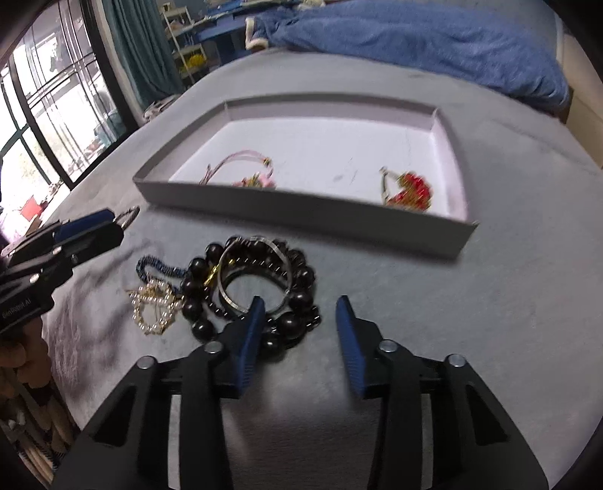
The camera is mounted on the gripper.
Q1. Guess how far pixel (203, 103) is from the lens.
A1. 41.6 cm.

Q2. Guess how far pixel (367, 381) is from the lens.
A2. 6.3 cm.

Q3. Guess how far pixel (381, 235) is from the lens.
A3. 13.6 cm.

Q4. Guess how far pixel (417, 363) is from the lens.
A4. 6.5 cm.

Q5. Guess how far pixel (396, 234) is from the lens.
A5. 13.0 cm.

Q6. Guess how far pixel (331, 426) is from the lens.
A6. 8.7 cm.

